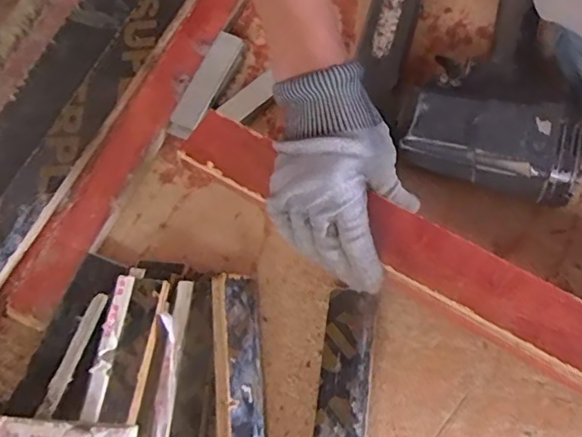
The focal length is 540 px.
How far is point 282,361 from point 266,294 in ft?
0.191

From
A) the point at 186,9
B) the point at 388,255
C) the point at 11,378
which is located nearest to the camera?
the point at 388,255

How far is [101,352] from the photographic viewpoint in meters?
0.469

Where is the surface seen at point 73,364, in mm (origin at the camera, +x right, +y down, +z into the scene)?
(-165, 113, 472)

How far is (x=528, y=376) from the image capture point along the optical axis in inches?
16.85

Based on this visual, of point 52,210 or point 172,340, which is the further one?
point 52,210

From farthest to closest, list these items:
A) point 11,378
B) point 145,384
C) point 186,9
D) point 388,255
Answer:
point 186,9, point 11,378, point 145,384, point 388,255

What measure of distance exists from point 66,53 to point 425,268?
1.407 feet

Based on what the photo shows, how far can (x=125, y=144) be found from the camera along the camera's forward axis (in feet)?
1.793

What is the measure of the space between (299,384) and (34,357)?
21.9 centimetres

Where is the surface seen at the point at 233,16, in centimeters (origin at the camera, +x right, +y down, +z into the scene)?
(-5.6, -20.9, 56.4)

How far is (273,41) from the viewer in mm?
385

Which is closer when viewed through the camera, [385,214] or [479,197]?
[385,214]

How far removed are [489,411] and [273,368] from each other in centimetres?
18.3

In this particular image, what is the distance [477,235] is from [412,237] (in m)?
0.086

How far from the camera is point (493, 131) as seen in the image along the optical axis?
410 mm

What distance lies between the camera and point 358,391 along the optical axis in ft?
1.446

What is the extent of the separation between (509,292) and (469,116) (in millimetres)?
145

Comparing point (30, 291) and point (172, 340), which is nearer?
point (172, 340)

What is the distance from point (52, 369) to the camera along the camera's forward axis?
0.485 meters

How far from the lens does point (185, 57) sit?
56.0 centimetres

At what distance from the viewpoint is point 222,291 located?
456mm

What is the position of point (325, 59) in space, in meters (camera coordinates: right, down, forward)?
(0.026, -0.114, 0.383)
